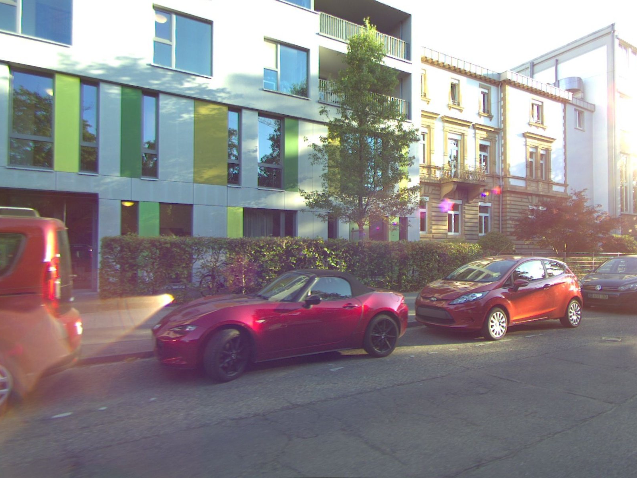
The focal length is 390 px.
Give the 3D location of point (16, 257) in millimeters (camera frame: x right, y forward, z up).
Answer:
(-2826, 3759, -163)

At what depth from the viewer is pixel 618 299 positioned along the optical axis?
32.1ft

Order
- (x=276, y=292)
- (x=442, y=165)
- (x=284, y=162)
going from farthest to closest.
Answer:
(x=442, y=165), (x=284, y=162), (x=276, y=292)

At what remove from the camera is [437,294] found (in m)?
7.04

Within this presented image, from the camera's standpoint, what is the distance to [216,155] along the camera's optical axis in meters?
14.9

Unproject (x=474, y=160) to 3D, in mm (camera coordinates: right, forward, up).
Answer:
(9193, 22837, 4419)

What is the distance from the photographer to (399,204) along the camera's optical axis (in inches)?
542

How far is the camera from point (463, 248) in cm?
1513

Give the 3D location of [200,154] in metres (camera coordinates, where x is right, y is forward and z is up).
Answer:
(-4.33, 14.61, 2.98)

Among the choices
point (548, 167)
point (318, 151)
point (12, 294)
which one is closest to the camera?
point (12, 294)

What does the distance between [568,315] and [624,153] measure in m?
30.1

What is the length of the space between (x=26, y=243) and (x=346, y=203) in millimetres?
11572

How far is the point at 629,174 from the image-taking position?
30.1m

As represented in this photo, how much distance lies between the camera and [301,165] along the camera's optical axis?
16.6 meters

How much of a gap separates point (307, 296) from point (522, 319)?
5269mm

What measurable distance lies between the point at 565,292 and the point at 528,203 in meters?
16.5

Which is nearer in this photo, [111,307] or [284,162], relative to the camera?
[111,307]

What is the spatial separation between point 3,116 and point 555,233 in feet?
74.9

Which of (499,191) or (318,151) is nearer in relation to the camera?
(318,151)

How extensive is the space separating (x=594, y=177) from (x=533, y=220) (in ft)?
46.2

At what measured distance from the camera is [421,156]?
2266 cm

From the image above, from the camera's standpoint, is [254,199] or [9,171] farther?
[254,199]

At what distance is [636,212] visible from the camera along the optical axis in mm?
30591
